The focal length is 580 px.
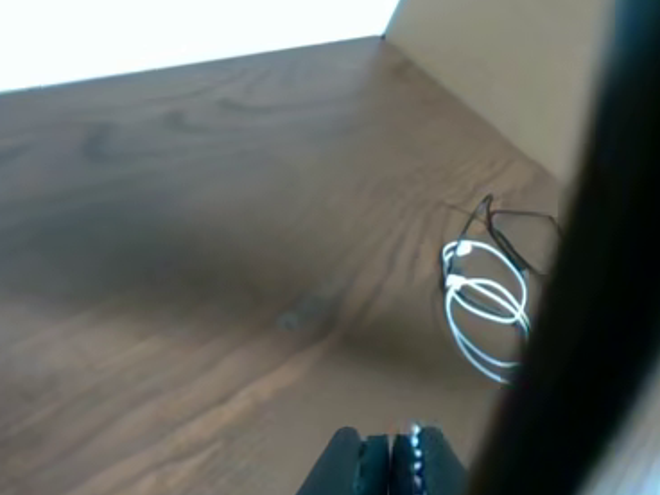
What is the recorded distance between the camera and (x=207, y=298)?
45.2cm

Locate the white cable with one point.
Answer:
(485,305)

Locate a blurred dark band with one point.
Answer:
[621, 253]

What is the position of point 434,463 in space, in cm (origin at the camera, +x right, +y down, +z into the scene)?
(1.4, 2.9, 7.6)

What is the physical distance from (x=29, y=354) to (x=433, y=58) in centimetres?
69.9

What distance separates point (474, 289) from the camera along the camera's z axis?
0.58m

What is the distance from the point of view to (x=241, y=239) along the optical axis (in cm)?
50.7

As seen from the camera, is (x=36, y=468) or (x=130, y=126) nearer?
(x=36, y=468)

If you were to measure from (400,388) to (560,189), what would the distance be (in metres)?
0.51

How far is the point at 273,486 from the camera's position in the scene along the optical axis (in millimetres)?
369

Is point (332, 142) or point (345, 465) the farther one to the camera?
point (332, 142)

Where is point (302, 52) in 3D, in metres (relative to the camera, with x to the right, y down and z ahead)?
(-0.035, -0.259, 0.787)

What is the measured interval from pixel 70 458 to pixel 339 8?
643 millimetres

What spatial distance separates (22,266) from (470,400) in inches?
13.81

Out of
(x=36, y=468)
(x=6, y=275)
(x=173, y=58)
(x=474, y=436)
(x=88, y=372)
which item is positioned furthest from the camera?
(x=173, y=58)

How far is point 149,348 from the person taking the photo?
405 mm

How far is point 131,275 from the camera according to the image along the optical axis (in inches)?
17.31

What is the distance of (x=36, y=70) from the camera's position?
52.5cm

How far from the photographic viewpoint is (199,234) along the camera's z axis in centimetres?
49.4
